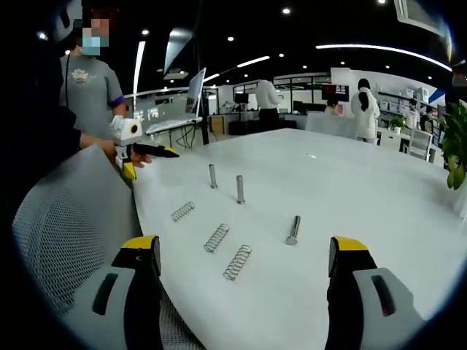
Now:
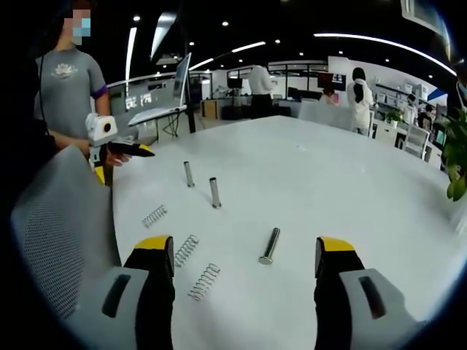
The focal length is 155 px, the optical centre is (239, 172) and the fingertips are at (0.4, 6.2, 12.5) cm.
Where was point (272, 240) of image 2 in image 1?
[294, 225]
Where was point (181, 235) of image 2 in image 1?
[211, 225]
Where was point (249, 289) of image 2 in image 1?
[278, 266]
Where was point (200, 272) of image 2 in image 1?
[233, 254]
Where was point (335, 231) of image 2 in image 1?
[348, 229]
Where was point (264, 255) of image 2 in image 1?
[290, 236]
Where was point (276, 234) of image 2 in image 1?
[298, 221]
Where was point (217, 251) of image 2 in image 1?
[247, 236]
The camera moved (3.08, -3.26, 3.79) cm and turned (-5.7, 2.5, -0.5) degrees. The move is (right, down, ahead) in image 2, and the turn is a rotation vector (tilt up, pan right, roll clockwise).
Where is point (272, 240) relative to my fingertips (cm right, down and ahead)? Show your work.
In image 1: (294, 225)
Lens distortion: small
Without the rotation = (294, 225) rotated by (5.7, -2.5, 0.5) degrees = (285, 208)
Disparity in y = 208 - 240 = -32 px
Pixels from centre = 208 - 172 = 36 px
Depth = (focal length * move down - pixels from centre * move ahead) / disparity = (155 * (-3.26) - 36 * 3.79) / (-32) = (-505.3 - 136.44) / (-32) = -641.74 / (-32) = 20.1 cm
Right of the camera ~ 4.6 cm
Down from the camera ~ 9.5 cm
Offset = (right, down, depth) - fingertips = (4.6, 9.5, 20.1) - (0.4, 6.2, 12.5) = (4.2, 3.3, 7.6) cm
Between the fingers? no
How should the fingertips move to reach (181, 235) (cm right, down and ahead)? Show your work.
In image 1: (211, 225)
Lens distortion: too large to triangulate
Depth ~ 21.3 cm
Right of the camera ~ -9.0 cm
Down from the camera ~ 9.7 cm
Offset = (right, down, depth) - fingertips = (-9.0, 9.7, 21.3) - (0.4, 6.2, 12.5) = (-9.4, 3.5, 8.8) cm
Between the fingers? no
